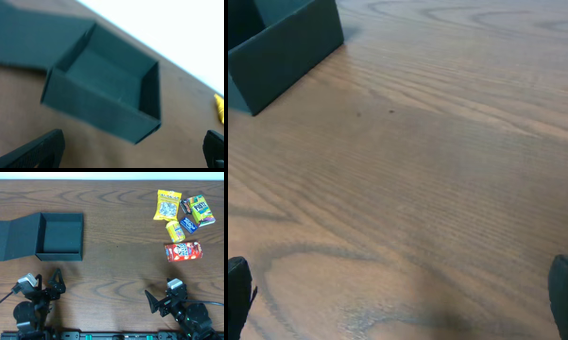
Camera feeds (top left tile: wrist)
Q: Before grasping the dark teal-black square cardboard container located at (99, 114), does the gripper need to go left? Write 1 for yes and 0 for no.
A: 1
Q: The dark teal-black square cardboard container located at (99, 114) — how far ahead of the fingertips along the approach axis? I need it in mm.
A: approximately 126 mm
